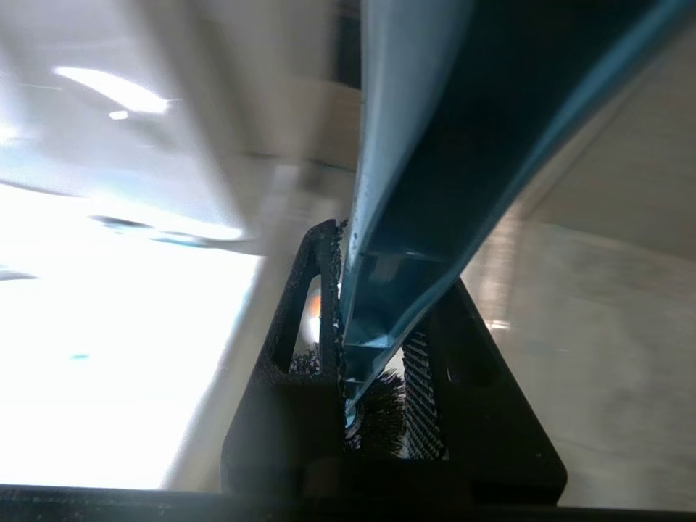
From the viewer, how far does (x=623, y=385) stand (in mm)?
759

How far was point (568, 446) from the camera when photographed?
2.378ft

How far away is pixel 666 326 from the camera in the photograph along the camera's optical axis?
791 mm

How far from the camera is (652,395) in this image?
2.476 feet

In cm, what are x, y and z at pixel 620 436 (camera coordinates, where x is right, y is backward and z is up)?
(42.2, -73.2, -27.2)

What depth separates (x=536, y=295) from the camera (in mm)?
806

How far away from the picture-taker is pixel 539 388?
0.75 m

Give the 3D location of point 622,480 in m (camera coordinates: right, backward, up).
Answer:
(0.411, -0.710, -0.330)

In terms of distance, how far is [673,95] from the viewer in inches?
17.49

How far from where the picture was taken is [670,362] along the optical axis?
77.2cm

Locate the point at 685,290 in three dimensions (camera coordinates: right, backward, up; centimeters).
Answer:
(57.5, -81.4, -5.0)

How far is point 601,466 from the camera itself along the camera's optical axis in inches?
28.21
